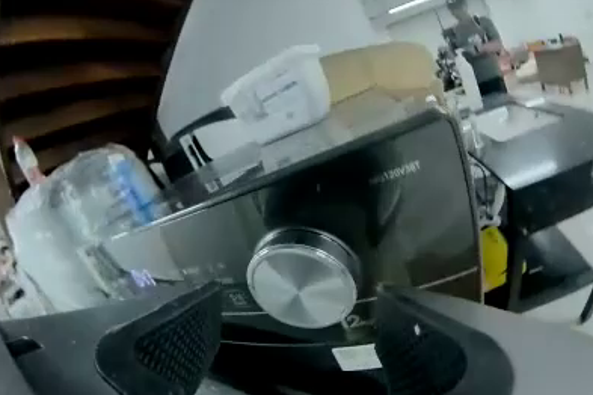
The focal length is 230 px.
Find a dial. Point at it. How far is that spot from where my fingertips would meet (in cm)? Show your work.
Where the fingertips would meet: at (275, 282), depth ≈ 10.7 cm
Dial: at (302, 281), depth ≈ 11.5 cm
Forward = object depth − fingertip depth = 11.5 − 10.7 = 0.8 cm
Right of the fingertips ≈ 1.4 cm
Down from the fingertips ≈ 0.3 cm
Distance = √(forward² + right² + down²) = √(0.8² + 1.4² + 0.3²) = 1.6 cm
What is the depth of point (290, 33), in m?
1.36
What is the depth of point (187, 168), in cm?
123.3
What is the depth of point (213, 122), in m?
1.15
